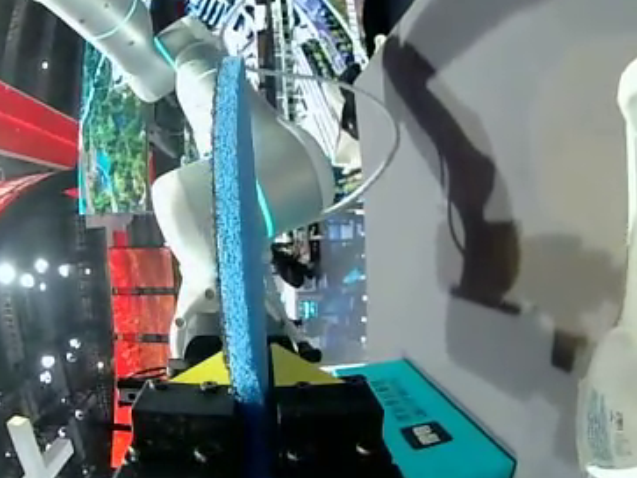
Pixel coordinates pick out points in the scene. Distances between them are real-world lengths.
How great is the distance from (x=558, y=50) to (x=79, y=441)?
23.433ft

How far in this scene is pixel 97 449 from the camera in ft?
16.80

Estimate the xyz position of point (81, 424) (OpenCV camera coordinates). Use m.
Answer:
(-3.945, 3.338, 4.895)

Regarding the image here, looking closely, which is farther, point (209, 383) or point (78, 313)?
point (78, 313)

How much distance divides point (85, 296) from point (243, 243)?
6840 mm

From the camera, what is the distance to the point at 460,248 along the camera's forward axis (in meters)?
0.47

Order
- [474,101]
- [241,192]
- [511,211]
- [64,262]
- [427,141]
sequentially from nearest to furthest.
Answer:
1. [241,192]
2. [511,211]
3. [474,101]
4. [427,141]
5. [64,262]

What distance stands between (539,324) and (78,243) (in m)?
6.68

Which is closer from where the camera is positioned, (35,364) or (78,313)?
(35,364)

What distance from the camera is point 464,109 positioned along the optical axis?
0.43 metres

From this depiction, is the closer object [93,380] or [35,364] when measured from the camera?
[35,364]

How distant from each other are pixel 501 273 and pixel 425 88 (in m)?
0.30

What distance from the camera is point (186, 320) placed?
27.6 cm

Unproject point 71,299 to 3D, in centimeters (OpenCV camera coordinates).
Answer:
(-404.3, 108.9, 512.2)

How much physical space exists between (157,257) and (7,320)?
2723 mm

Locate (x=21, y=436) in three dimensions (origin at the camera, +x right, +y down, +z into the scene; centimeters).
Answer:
(-362.6, 266.2, 309.4)

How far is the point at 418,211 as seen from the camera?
23.79 inches

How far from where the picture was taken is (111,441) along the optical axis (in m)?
5.59

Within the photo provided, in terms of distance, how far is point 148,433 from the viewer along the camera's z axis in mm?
67

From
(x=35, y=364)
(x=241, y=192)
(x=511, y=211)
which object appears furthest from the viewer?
(x=35, y=364)

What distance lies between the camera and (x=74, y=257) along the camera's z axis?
5.28m

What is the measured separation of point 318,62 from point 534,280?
2.28m

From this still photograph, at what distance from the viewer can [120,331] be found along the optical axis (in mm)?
5678
